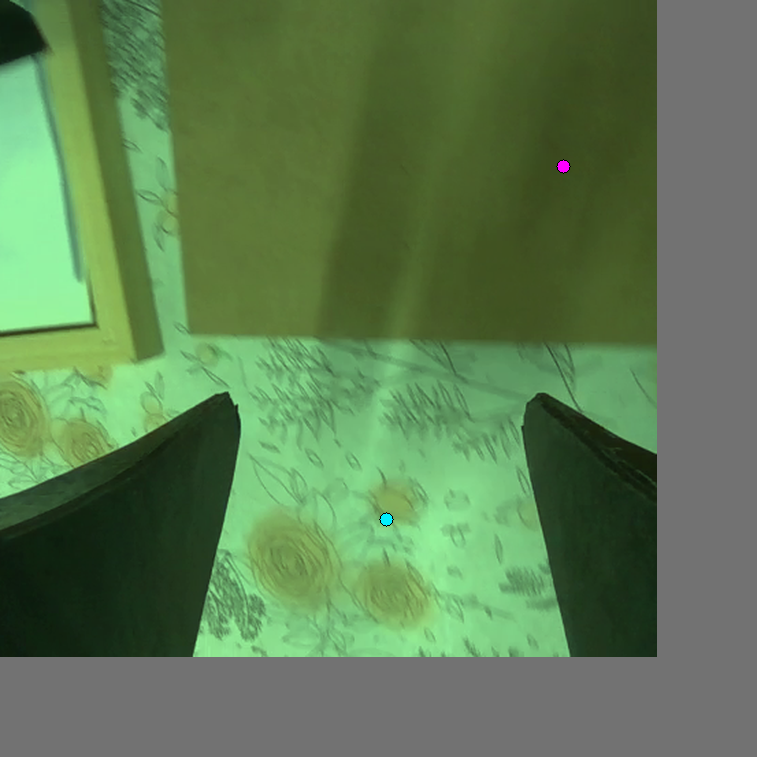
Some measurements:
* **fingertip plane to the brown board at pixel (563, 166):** 3 in
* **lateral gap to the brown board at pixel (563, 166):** Right by 2 in
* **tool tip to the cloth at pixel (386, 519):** 3 in
